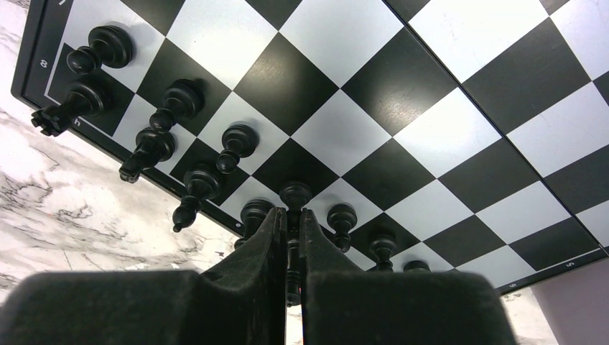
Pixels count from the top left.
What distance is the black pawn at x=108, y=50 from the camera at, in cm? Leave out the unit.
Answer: 11.6
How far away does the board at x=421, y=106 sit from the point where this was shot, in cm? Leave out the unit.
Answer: 12.4
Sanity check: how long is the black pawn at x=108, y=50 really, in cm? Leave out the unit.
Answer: 2.3
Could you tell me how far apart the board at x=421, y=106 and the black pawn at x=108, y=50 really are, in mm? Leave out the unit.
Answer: 122
